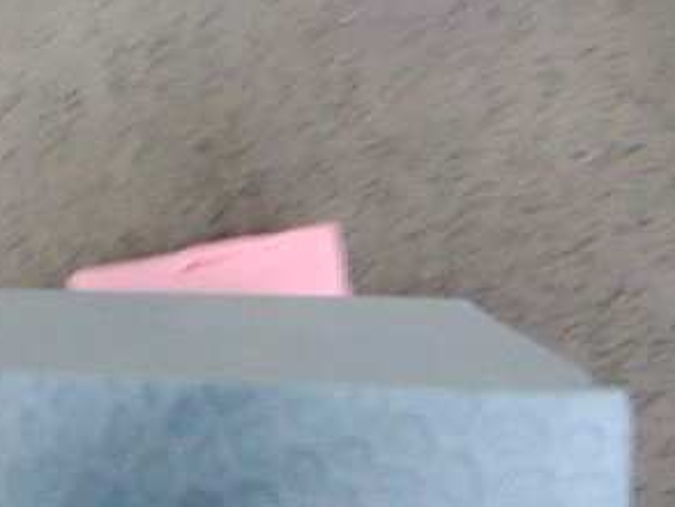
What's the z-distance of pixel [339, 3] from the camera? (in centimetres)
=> around 34 cm
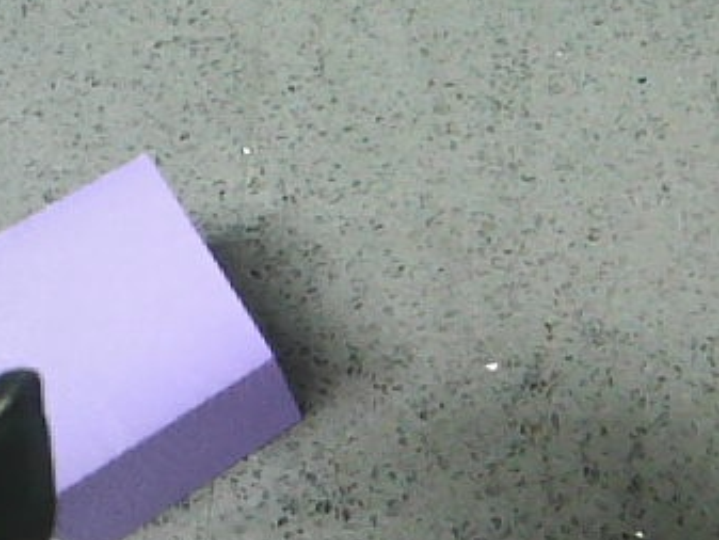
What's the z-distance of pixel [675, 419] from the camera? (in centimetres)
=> around 28 cm
